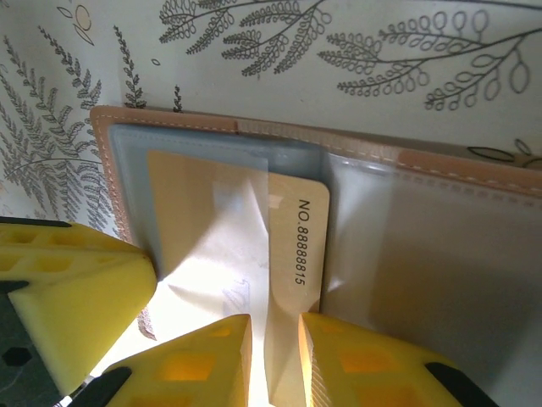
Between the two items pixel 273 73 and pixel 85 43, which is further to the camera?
pixel 85 43

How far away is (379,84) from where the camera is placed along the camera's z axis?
2.67 inches

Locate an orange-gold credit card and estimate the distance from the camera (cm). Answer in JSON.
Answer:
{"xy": [296, 220], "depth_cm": 8.1}

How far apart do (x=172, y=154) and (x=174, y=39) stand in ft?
0.103

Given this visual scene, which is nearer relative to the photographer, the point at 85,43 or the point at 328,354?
the point at 328,354

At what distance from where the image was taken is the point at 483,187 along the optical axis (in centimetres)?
6.0

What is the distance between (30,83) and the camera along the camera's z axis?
0.137 m

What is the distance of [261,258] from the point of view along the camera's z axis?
92 mm

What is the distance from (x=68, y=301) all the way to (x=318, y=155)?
0.076 m

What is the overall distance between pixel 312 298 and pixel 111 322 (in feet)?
0.205

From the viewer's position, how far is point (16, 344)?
8.3 centimetres

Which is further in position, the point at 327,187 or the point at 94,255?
the point at 94,255

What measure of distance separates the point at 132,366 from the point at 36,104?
0.431 ft

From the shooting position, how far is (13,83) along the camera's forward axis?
145 mm

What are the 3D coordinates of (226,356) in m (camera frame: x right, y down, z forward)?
(-0.010, 0.031, 0.067)

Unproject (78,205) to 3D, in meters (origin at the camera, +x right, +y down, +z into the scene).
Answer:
(-0.093, 0.001, 0.157)

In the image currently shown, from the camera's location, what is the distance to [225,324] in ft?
0.271

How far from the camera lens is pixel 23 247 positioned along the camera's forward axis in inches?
3.93
